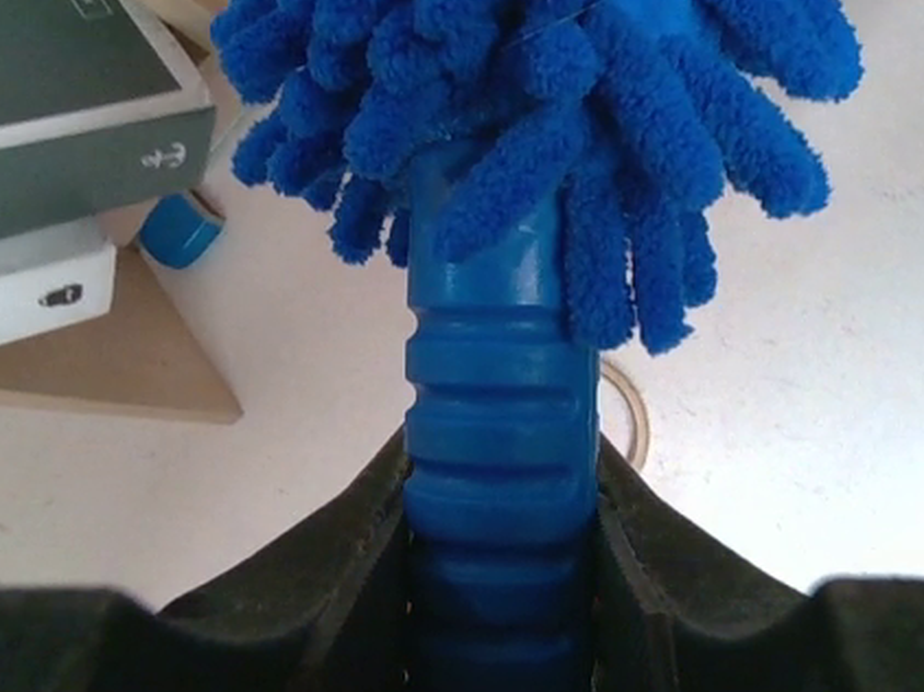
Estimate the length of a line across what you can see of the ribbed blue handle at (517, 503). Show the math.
Physical span: about 2.4 cm
Edges: (406, 503), (594, 503)
Span in the image = 594 - 406 = 188 px
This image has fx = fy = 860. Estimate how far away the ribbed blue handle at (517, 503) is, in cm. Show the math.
Distance = focal length * physical span / span in the image = 860 * 2.4 / 188 = 11.0 cm
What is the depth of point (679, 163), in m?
0.096
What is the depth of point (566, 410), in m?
0.110
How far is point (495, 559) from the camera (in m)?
0.107
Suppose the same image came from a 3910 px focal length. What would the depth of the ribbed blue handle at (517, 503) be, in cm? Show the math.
Distance = focal length * physical span / span in the image = 3910 * 2.4 / 188 = 49.9 cm
